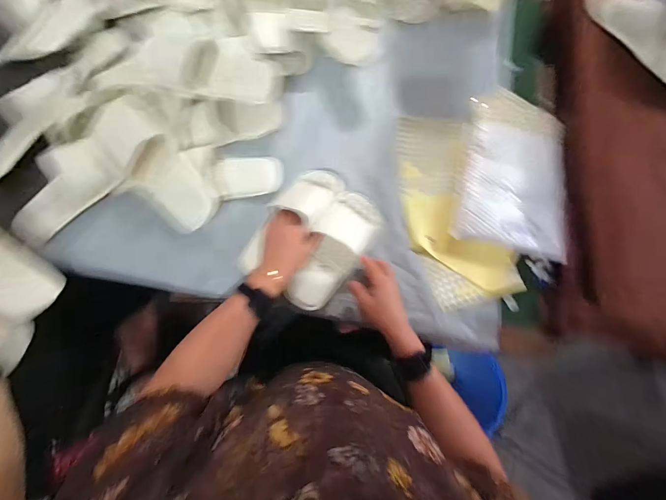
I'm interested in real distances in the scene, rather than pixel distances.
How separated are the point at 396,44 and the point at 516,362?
3.900 feet

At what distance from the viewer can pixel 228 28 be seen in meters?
0.59

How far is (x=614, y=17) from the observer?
604 mm

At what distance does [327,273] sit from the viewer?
1.717 ft

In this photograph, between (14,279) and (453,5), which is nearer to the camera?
(14,279)

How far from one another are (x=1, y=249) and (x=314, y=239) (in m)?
0.51

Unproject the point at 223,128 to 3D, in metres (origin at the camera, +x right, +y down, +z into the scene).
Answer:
(-0.216, -0.238, 0.568)

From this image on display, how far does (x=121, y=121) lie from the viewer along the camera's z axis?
52.5 centimetres

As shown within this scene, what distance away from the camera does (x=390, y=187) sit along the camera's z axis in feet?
1.90

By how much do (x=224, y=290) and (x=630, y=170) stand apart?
79.9cm

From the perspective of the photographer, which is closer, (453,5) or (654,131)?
(654,131)

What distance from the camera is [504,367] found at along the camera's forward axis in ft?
3.83

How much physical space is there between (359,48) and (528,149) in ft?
1.30

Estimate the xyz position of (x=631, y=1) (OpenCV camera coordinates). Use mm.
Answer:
(597, -495, 576)

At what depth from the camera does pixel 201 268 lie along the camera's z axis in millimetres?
534

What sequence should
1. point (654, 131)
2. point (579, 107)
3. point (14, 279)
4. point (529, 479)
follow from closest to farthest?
point (14, 279) < point (654, 131) < point (579, 107) < point (529, 479)

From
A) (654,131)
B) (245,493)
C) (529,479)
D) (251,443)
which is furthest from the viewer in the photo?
(529,479)

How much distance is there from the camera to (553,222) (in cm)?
54.8

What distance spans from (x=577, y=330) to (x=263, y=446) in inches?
19.81

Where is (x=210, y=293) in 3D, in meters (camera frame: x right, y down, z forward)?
(-0.227, 0.081, 0.534)

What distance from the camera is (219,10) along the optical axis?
0.60m

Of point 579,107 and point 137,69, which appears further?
point 579,107

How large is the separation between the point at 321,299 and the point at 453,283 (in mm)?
253
